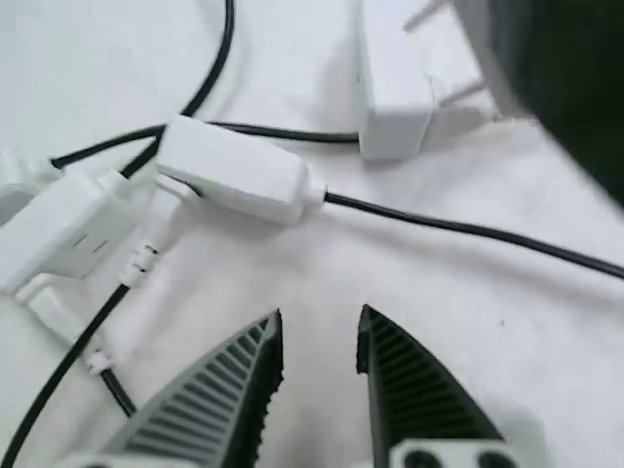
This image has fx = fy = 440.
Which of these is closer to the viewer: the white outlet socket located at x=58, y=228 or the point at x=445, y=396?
the point at x=445, y=396
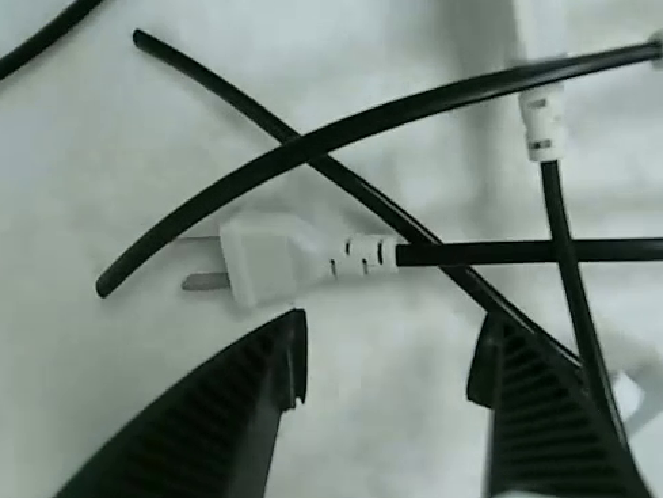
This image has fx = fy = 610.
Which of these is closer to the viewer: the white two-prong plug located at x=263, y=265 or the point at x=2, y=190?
the white two-prong plug located at x=263, y=265
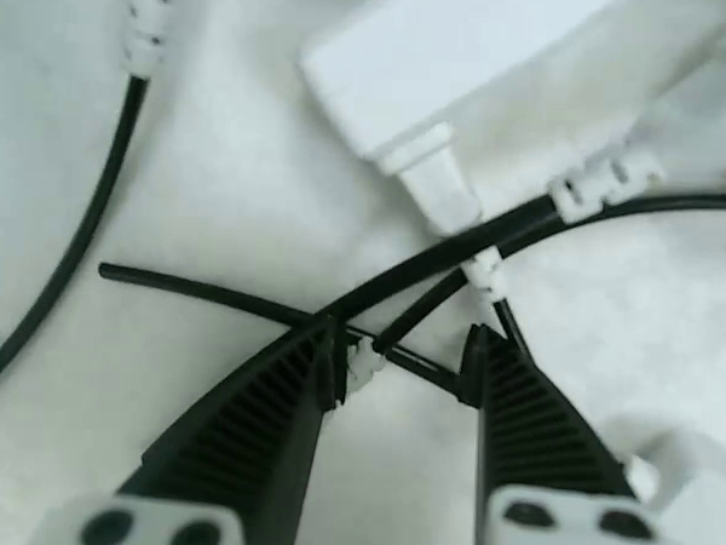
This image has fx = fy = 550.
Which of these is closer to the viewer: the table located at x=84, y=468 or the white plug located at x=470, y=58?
the white plug
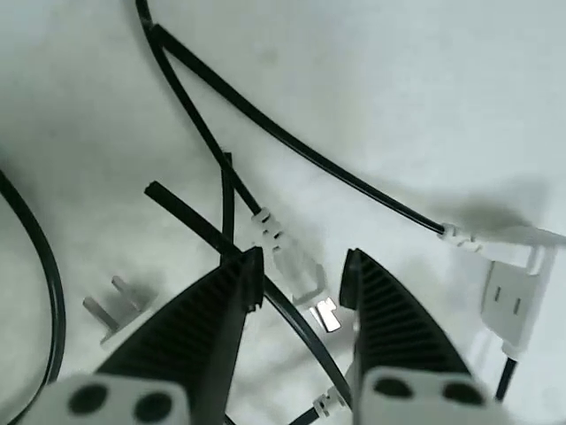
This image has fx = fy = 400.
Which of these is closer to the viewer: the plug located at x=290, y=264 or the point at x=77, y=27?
the point at x=77, y=27
